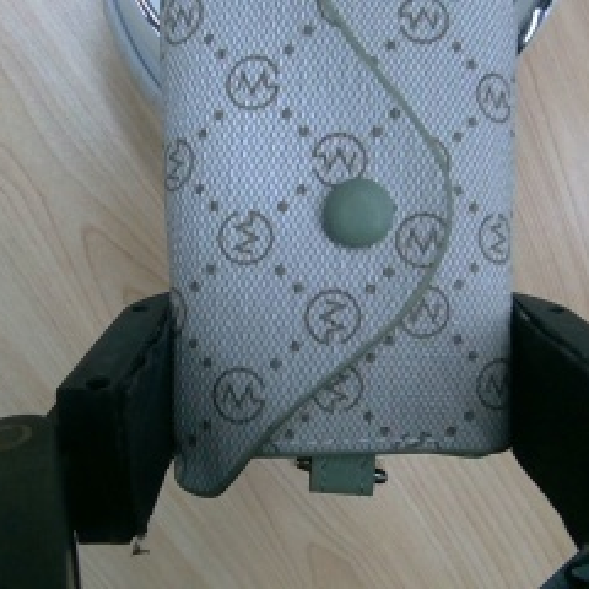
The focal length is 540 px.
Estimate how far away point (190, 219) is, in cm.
8.0
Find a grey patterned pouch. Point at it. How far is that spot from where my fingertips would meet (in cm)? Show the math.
Where the fingertips would meet: at (338, 325), depth ~ 11.2 cm
Grey patterned pouch: at (334, 222), depth ~ 7.8 cm
Ahead = object depth - fingertip depth = 7.8 - 11.2 = -3.4 cm
Right of the fingertips ~ -0.3 cm
Down from the fingertips ~ -1.7 cm
Straight-line distance = sqrt(ahead**2 + right**2 + down**2) = sqrt((-3.4)**2 + (-0.3)**2 + (-1.7)**2) = 3.8 cm
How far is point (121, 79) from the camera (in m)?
0.206
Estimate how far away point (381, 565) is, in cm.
26.8
